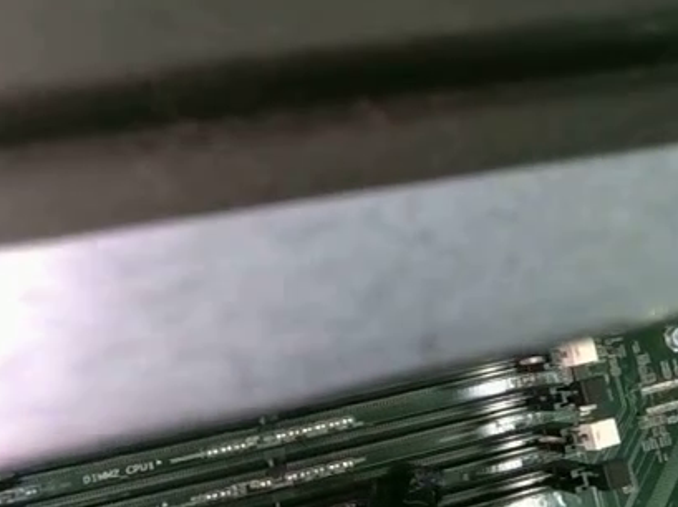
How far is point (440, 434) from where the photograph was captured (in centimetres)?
16.9

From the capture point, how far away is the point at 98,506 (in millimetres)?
156

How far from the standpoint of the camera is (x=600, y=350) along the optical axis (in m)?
0.18

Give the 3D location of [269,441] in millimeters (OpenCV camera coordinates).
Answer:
(-17, 47, 164)

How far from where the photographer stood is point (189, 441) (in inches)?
6.22

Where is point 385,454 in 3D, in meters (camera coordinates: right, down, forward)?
(0.012, 0.051, 0.167)

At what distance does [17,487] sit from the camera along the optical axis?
152 mm

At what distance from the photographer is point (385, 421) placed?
0.17 metres

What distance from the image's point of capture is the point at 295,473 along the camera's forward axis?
0.16m

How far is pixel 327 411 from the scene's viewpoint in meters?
0.17

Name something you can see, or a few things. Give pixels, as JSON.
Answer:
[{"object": "case wall", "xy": [332, 183]}]
